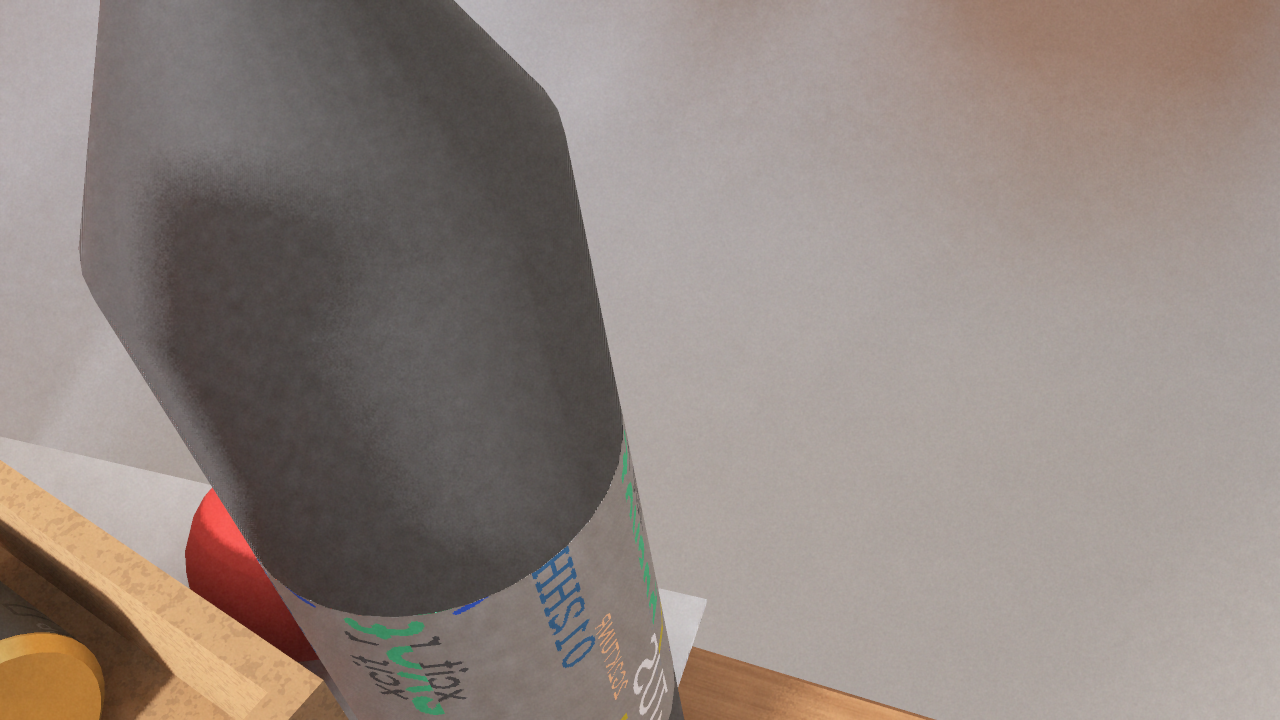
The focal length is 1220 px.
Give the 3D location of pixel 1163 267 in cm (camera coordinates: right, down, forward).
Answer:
(56.6, -10.0, 132.4)

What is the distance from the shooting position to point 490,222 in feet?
0.646

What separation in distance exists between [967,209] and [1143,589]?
519mm

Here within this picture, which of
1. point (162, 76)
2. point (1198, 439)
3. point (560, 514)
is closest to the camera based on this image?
point (162, 76)

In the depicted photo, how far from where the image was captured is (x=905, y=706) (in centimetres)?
102.3

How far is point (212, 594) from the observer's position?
383mm

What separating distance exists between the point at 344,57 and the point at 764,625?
964 mm

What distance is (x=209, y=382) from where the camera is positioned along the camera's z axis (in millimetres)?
198

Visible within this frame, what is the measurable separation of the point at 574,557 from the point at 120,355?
1312 mm

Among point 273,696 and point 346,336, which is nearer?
point 346,336

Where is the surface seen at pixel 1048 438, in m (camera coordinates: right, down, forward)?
(0.397, 0.076, 1.190)

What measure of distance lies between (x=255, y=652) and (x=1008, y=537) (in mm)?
902

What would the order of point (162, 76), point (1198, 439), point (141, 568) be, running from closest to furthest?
point (162, 76), point (141, 568), point (1198, 439)

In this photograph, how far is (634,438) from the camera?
4.107 ft

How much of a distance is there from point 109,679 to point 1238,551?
97.3cm

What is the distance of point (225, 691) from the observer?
0.376m

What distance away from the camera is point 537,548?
24.6cm

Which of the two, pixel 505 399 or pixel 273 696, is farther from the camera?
pixel 273 696

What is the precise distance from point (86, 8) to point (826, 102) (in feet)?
4.066

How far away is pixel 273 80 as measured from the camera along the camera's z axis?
177mm

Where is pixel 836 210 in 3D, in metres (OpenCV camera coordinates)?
(0.233, -0.177, 1.449)

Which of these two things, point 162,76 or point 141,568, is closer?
point 162,76

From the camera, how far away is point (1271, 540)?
108.6 cm
